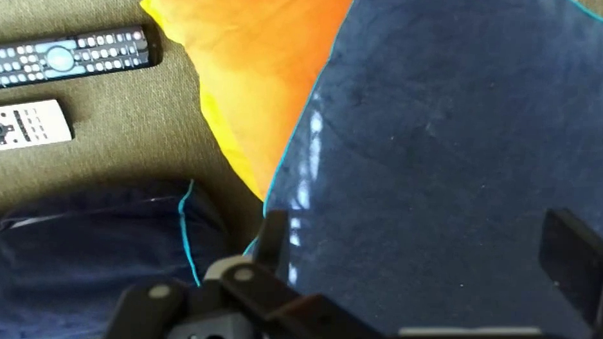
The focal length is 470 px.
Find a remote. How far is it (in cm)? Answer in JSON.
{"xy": [44, 60], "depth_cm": 51.3}
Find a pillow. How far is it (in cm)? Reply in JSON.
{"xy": [252, 8], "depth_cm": 40.4}
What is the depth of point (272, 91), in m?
0.41
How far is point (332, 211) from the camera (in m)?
0.34
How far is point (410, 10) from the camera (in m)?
0.30
